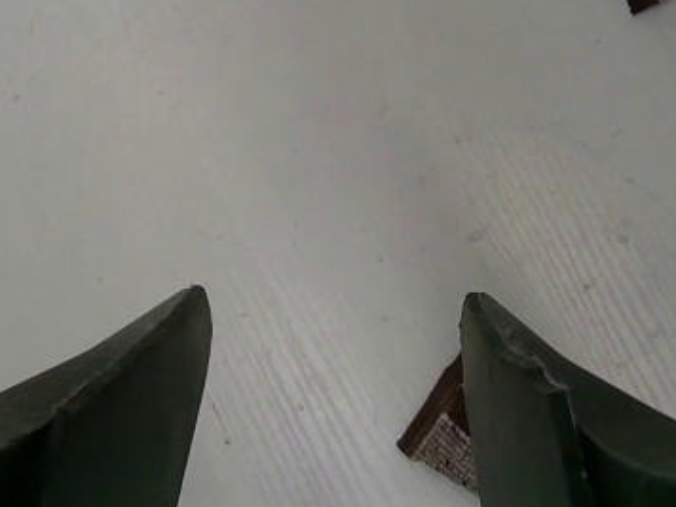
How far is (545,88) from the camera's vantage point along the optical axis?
0.29m

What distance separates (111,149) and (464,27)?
16.3 centimetres

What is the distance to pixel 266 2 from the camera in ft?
1.05

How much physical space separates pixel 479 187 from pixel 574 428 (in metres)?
0.22

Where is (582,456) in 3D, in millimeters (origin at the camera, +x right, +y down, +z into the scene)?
(24, 20, 73)

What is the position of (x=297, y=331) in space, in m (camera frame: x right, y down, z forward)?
(-0.016, 0.032, 0.309)

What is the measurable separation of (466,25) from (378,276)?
0.358ft

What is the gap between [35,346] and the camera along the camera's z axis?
33.5 cm

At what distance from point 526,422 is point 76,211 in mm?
282

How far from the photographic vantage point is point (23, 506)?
0.241 ft

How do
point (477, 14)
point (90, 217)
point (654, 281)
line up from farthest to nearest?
1. point (90, 217)
2. point (477, 14)
3. point (654, 281)

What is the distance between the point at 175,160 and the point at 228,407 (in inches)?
4.26

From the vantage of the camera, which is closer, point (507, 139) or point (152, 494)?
point (152, 494)

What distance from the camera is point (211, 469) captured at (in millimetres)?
313

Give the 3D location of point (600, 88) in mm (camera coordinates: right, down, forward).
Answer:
(104, -65, 287)

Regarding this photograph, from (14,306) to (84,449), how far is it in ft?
0.91

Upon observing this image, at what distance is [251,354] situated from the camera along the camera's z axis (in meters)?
0.31

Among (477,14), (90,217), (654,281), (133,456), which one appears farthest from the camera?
(90,217)

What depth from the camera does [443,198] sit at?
0.30 metres

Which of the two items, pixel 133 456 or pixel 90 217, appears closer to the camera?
pixel 133 456

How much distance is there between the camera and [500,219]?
0.29 m

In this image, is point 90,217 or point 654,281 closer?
point 654,281

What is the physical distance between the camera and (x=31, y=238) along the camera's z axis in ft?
1.11
